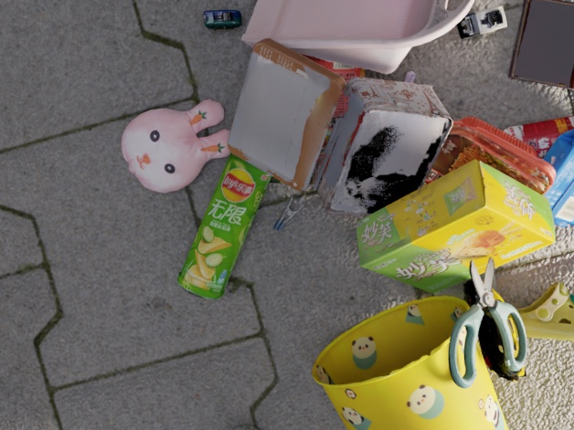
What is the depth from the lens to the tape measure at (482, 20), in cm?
117.2
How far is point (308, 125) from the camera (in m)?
1.029
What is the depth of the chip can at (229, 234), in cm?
119.9
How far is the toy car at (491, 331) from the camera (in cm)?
113.9
